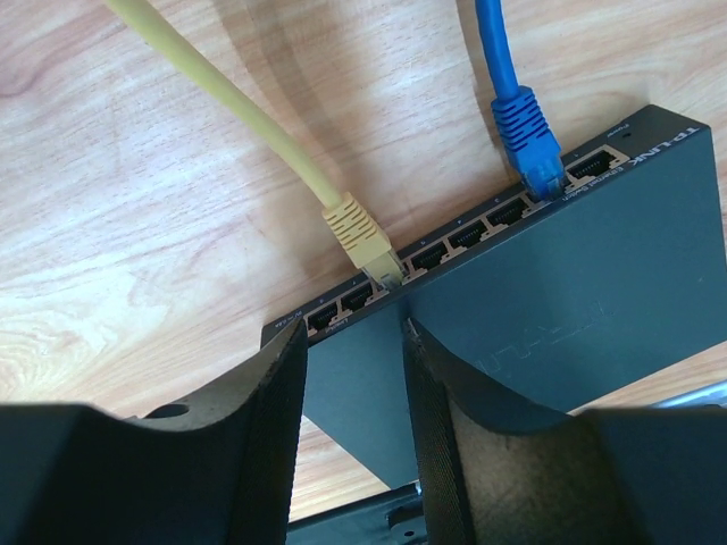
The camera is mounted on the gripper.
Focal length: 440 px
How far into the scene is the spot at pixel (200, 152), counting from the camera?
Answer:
roughly 13.4 cm
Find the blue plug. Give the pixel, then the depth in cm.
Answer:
(528, 136), 12.6 cm
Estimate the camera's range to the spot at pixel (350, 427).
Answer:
roughly 17.6 cm
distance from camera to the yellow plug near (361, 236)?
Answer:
roughly 13.8 cm
